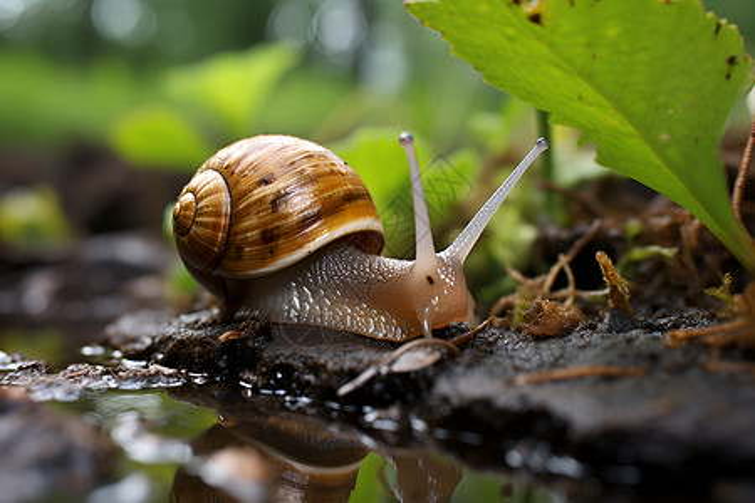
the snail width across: 3 centimeters
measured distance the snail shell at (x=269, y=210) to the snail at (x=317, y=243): 1 centimeter
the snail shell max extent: 3 centimeters
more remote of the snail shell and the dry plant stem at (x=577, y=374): the snail shell
